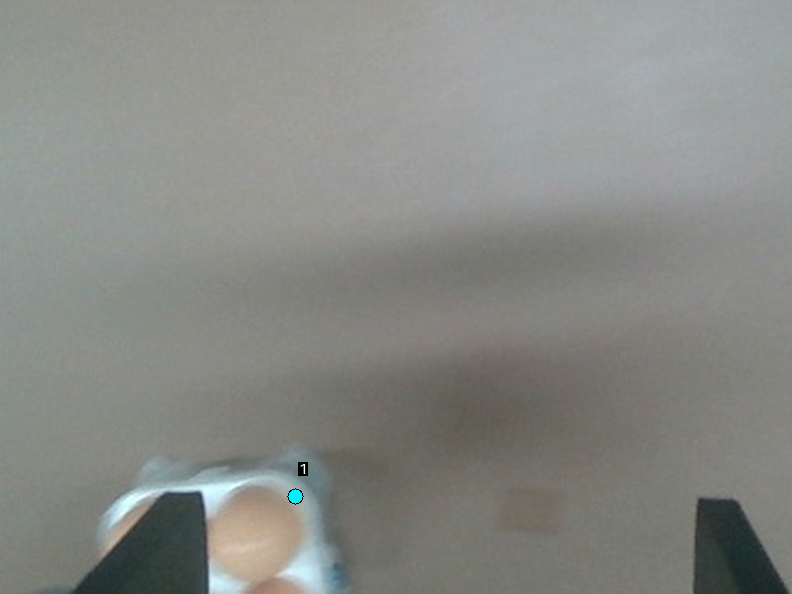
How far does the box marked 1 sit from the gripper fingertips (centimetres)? 26.4
